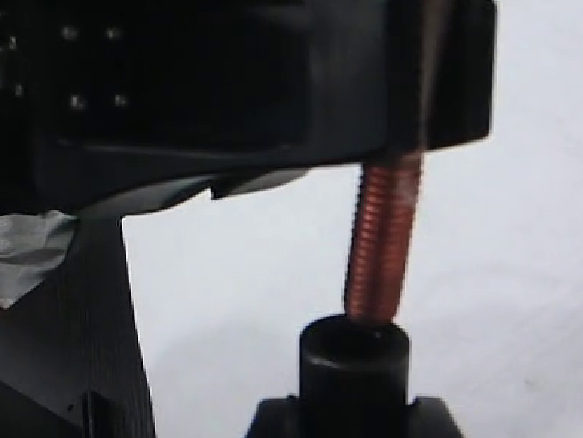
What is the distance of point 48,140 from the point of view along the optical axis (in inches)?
4.27

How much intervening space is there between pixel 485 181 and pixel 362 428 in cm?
34.7

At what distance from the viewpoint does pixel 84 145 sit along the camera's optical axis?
0.353 ft

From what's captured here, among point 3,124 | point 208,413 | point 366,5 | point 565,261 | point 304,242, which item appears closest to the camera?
point 366,5

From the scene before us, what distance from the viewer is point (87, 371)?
22.22 inches

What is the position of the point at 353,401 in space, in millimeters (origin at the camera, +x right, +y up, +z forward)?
(9, -26, 103)

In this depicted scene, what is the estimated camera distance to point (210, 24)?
0.320 ft

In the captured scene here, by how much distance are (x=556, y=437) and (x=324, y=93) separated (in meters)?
0.261

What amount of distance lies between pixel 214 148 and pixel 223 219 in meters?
0.483

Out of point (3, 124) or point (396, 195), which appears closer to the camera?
point (396, 195)

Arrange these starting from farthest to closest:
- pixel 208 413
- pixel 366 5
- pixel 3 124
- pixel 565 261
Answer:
1. pixel 208 413
2. pixel 565 261
3. pixel 3 124
4. pixel 366 5

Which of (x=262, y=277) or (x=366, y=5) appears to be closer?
(x=366, y=5)

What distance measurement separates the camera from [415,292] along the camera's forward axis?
0.407 m

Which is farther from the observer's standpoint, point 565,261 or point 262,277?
point 262,277

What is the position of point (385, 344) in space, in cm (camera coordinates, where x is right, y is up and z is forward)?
(1.4, -1.9, 10.6)

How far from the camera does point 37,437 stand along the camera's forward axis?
469 millimetres

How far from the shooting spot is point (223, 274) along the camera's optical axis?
535mm

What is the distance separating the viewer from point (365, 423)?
0.343 ft

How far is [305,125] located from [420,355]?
30.1 centimetres

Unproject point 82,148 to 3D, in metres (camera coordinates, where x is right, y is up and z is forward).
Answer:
(-0.030, 0.010, 0.108)

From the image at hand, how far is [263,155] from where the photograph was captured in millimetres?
99

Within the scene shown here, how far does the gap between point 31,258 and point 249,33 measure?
154.5cm

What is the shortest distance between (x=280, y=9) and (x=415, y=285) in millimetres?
332
